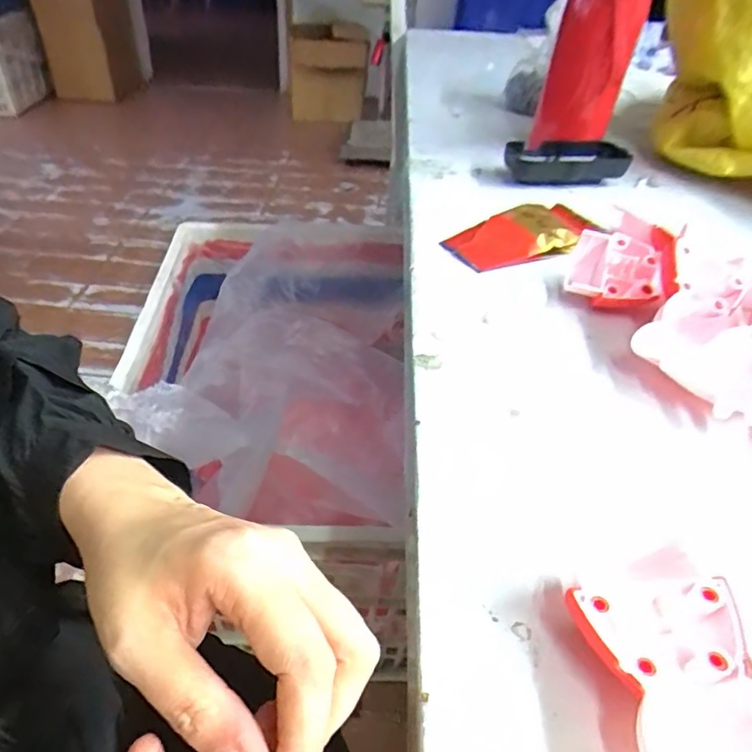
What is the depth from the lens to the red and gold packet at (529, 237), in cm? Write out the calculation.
Edges: (451, 253), (589, 220)
True size across the view ≈ 11.1 cm
Apparent size = √((589 - 451)² + (253 - 220)²) = 142 px
Focal length ≈ 560 px
Distance from the camera = focal length · true size / apparent size = 560 · 11.1 / 142 = 43.8 cm
